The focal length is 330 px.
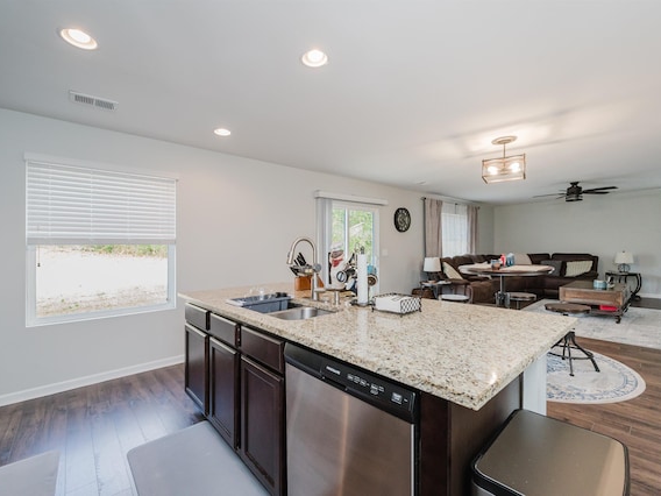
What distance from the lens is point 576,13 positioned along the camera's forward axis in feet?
5.35

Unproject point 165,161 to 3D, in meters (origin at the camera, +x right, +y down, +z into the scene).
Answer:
(-1.79, -0.94, 3.49)

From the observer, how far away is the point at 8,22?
1.61 meters

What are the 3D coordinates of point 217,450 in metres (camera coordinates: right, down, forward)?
(-0.73, 1.30, 2.08)

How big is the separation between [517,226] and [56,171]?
10.2 meters

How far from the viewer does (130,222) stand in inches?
129

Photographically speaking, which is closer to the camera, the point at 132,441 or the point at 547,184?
the point at 132,441

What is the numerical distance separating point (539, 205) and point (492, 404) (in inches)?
376

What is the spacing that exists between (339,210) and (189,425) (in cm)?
382

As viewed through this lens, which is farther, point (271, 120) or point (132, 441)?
point (271, 120)

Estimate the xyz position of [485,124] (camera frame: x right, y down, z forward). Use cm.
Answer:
(146, -117, 310)

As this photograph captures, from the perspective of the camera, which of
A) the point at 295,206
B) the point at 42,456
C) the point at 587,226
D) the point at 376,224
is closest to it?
the point at 42,456

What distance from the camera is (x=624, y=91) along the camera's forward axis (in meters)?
2.48

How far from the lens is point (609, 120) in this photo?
120 inches

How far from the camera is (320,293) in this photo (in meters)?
2.49

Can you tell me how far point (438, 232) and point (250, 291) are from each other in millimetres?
5584

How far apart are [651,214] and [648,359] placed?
5.87 metres

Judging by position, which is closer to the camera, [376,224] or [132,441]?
[132,441]

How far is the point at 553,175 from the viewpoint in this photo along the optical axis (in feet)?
17.6

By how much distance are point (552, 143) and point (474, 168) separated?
1.22m

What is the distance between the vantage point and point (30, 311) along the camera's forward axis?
2.79 meters

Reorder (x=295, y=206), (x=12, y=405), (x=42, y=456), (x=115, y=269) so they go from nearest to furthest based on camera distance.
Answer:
(x=42, y=456) → (x=12, y=405) → (x=115, y=269) → (x=295, y=206)

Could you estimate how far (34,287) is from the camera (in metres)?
2.81
